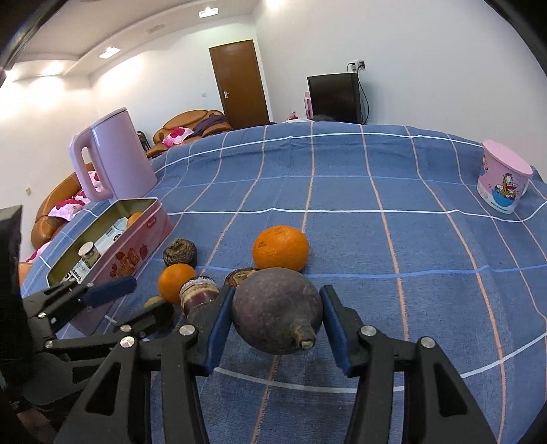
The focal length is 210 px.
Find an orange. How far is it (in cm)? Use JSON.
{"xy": [280, 245], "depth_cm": 15.9}
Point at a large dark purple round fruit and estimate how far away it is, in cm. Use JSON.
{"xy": [276, 306], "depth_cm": 8.9}
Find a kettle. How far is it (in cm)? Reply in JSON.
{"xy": [124, 170], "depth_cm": 34.9}
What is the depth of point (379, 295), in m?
0.142
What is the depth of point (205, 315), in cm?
8.6
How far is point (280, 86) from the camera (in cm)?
280.1
